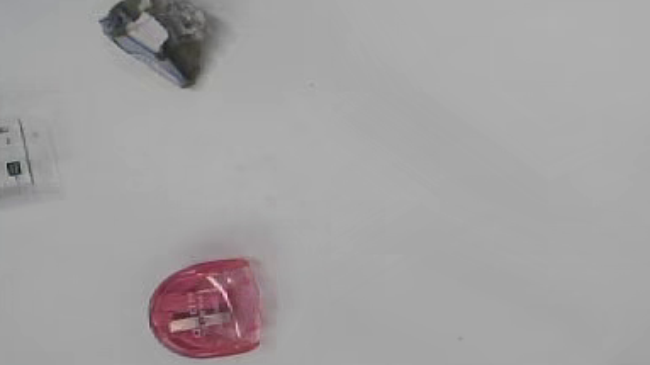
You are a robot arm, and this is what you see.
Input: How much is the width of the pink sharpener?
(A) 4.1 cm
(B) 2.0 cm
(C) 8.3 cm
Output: (A)
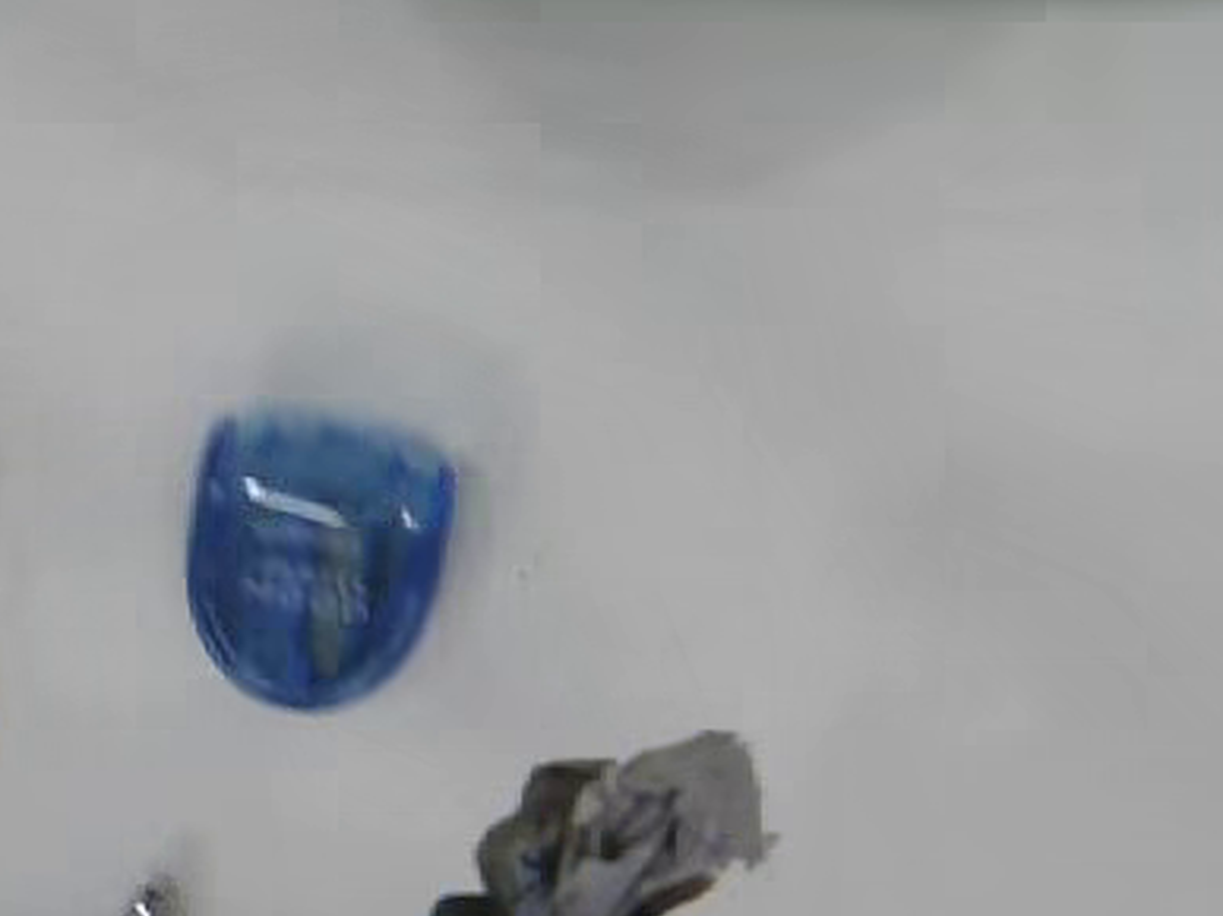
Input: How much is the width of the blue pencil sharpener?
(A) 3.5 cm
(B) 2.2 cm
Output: (A)
